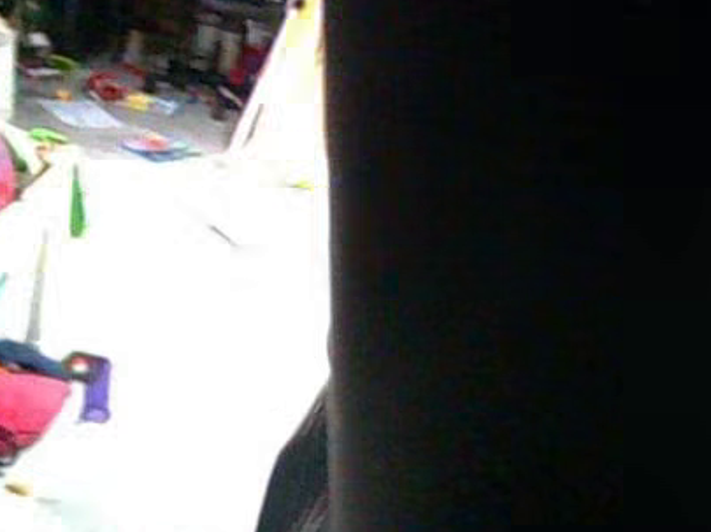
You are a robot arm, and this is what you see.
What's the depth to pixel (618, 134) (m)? Approx. 0.056 m
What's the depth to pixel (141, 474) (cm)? Approx. 111.5 cm
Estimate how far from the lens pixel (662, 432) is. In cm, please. Approx. 6.0 cm
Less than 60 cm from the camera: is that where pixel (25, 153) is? No
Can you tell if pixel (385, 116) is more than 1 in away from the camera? Yes
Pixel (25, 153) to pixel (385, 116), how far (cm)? Approx. 111.1 cm
